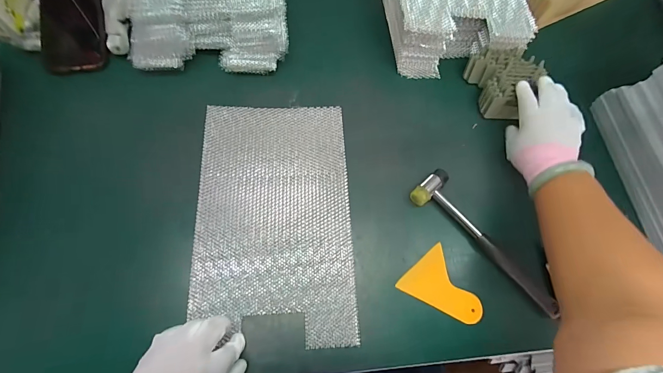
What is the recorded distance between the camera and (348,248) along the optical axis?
40.7cm

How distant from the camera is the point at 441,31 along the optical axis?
1.473 ft

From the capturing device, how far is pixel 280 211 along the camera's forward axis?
16.52 inches

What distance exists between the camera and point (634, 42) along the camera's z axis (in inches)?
27.07

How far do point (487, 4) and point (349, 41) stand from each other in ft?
0.72

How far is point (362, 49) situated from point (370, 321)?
1.376 ft

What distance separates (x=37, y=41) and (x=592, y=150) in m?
0.89

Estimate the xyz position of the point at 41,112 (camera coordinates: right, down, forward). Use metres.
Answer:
(-0.410, -0.104, 0.436)

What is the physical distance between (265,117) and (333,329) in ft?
1.02

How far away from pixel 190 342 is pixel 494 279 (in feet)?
1.20

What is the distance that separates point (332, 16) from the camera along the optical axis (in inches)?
20.90

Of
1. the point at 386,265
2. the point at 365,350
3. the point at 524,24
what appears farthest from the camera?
the point at 524,24

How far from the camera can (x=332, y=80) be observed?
49.8 cm

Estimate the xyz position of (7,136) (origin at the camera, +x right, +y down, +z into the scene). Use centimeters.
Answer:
(-44.4, -6.9, 42.2)

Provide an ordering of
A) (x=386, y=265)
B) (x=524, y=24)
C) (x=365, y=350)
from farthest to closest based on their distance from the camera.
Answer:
(x=524, y=24)
(x=386, y=265)
(x=365, y=350)

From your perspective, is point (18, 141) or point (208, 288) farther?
point (18, 141)

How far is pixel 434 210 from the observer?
1.444ft

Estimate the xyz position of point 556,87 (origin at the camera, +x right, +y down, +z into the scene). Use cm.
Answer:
(33.0, -14.5, 45.2)

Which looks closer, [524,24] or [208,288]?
[208,288]

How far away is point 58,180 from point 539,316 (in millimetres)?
655

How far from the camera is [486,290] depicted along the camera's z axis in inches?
15.78

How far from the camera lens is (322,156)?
449mm

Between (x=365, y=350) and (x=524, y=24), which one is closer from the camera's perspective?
(x=365, y=350)
